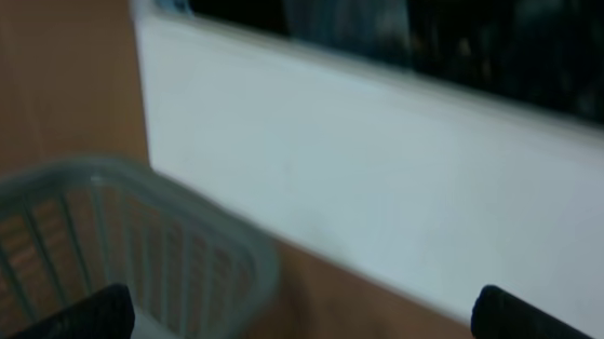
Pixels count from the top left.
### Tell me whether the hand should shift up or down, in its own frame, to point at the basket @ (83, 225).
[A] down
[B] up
A

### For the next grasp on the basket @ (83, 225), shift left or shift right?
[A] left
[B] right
A

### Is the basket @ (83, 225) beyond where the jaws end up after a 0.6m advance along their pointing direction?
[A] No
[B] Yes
A

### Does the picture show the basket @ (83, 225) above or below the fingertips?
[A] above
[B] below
A

